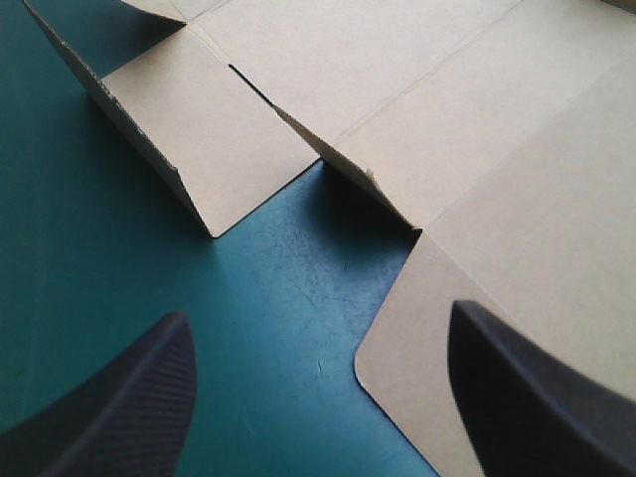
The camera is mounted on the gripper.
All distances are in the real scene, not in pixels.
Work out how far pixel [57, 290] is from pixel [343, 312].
Approximately 7.7 inches.
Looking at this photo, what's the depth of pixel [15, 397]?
Approximately 12.2 inches.
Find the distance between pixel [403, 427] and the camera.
Approximately 11.7 inches.
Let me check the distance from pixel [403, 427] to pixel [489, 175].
Approximately 7.4 inches.
